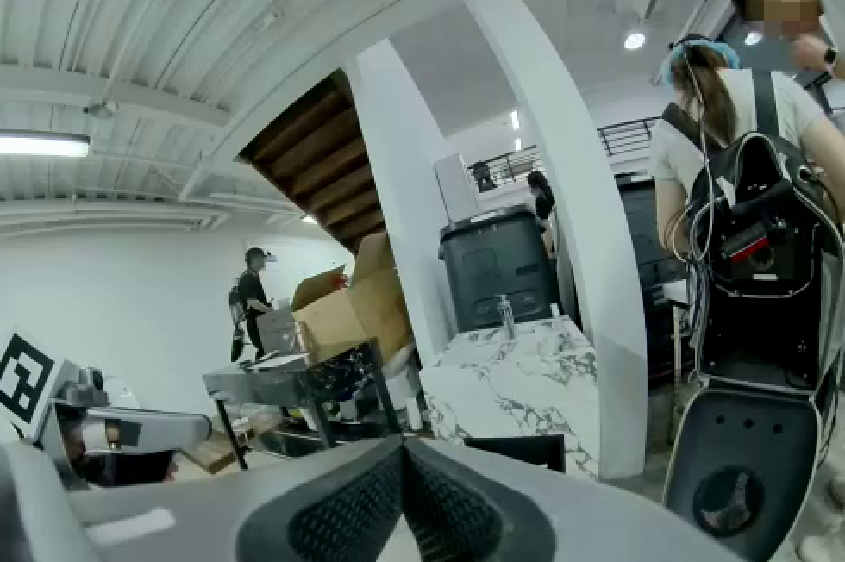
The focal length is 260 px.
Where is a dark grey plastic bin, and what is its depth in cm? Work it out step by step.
Location: (494, 254)
Edges: (448, 282), (547, 257)
Apparent size = sqrt((547 - 448)^2 + (282 - 257)^2) = 102 px
Actual size ≈ 52.0 cm
Depth = focal length * actual size / apparent size = 260 * 52.0 / 102 = 132.5 cm
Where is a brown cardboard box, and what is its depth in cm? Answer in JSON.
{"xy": [371, 309], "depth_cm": 135.9}
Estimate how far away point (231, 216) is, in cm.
316.6
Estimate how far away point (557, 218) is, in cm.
133.5
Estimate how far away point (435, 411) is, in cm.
70.8
